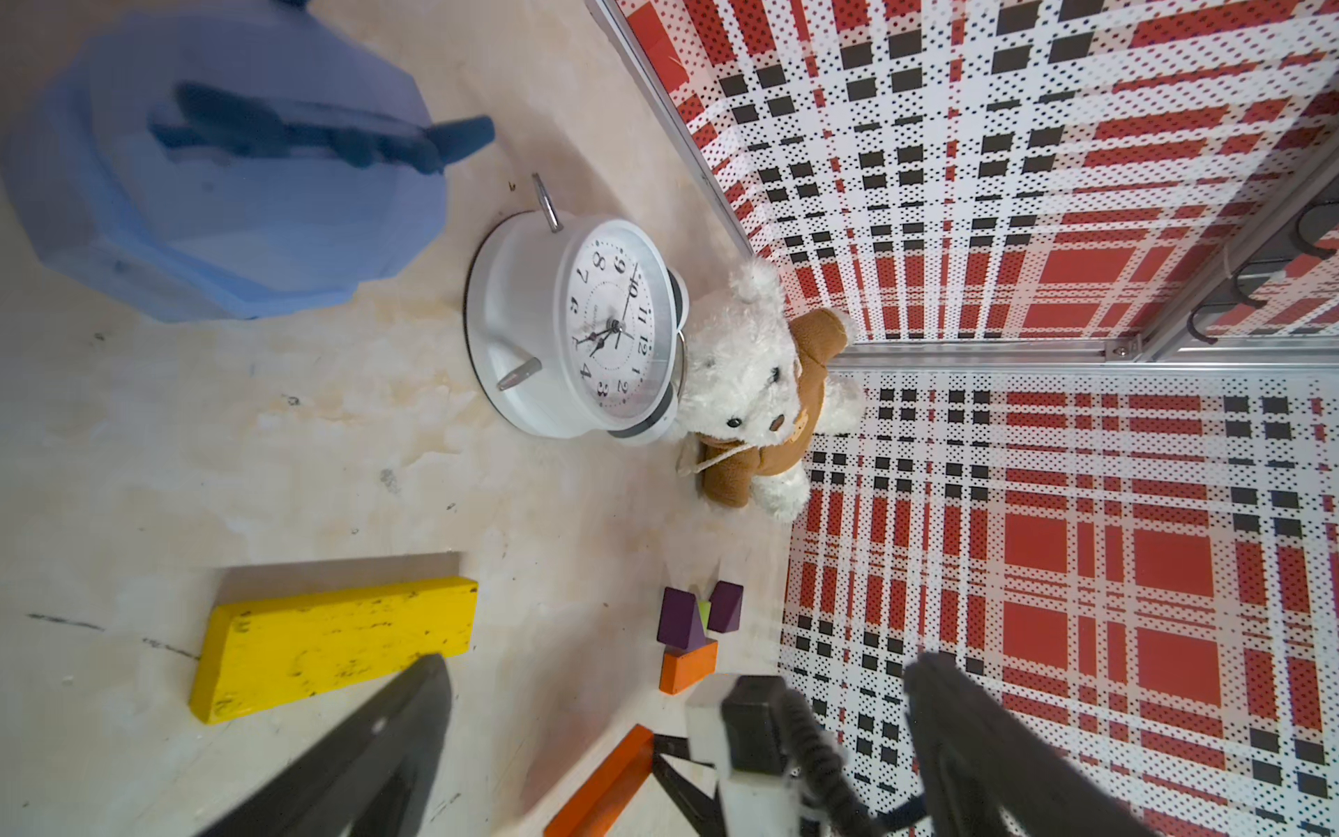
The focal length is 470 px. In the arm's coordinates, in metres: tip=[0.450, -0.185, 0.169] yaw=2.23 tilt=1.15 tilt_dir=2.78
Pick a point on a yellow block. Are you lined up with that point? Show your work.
Yellow block: at (286, 649)
Spot straight below the gripper: (295, 576)
Gap right in the picture ≈ -0.008 m
Gap up in the picture ≈ -0.018 m
Picture right, in the arm's axes = (cos(yaw), sin(yaw)) = (cos(2.23), sin(2.23)) = (-0.612, 0.790)
Picture up, in the arm's axes = (-sin(yaw), cos(yaw)) = (-0.790, -0.612)
Move = gap right × picture right + gap up × picture up = -0.008 × (-0.612, 0.790) + (-0.018) × (-0.790, -0.612) = (0.019, 0.005) m
Goal = tip + move = (0.450, -0.185) + (0.019, 0.005) = (0.469, -0.180) m
Length of the move = √(0.019² + 0.005²) = 0.01965 m
Lined up (within 0.02 m)? 0.01965 < 0.02, so yes
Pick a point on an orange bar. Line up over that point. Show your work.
Orange bar: at (597, 803)
Spot straight below the gripper: (295, 576)
Gap right in the picture ≈ 0.139 m
Gap up in the picture ≈ -0.155 m
Picture right, in the arm's axes = (cos(yaw), sin(yaw)) = (cos(2.23), sin(2.23)) = (-0.612, 0.790)
Picture up, in the arm's axes = (-sin(yaw), cos(yaw)) = (-0.790, -0.612)
Move = gap right × picture right + gap up × picture up = 0.139 × (-0.612, 0.790) + (-0.155) × (-0.790, -0.612) = (0.037, 0.205) m
Goal = tip + move = (0.450, -0.185) + (0.037, 0.205) = (0.487, 0.020) m
Length of the move = √(0.037² + 0.205²) = 0.208 m
Lined up before moving (within 0.02 m)? 0.208 ≥ 0.02, so no
